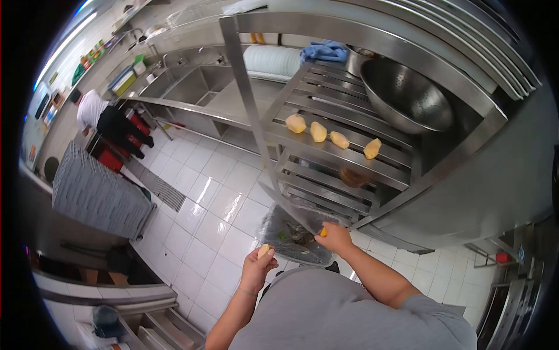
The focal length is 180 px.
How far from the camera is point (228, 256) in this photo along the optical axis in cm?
128.7

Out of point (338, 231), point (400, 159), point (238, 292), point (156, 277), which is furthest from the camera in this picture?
point (156, 277)

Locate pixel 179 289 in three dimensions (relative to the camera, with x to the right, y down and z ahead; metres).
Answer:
(-1.016, 0.930, 1.155)

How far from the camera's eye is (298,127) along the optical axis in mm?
431

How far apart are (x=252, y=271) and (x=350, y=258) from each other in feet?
0.902

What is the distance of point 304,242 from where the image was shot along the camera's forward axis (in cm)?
119.3

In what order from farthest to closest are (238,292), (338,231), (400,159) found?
1. (338,231)
2. (400,159)
3. (238,292)

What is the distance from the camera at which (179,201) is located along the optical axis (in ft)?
4.752

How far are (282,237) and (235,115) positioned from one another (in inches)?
28.46

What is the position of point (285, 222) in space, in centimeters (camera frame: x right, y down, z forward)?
(-4.7, 23.5, 111.3)

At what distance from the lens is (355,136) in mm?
562

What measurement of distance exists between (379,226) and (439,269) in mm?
812

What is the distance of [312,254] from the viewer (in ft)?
2.925

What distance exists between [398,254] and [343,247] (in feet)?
3.314

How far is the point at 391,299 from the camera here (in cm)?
31.9

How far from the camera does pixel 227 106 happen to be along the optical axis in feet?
2.972

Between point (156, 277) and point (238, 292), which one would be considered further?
point (156, 277)

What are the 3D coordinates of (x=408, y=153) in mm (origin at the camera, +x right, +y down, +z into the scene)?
(333, -92, 434)

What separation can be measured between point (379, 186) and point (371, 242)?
0.710 m

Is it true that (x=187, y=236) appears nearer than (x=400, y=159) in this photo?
No

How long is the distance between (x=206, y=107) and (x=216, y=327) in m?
1.033

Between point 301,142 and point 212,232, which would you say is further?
point 212,232

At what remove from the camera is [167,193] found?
1.454m
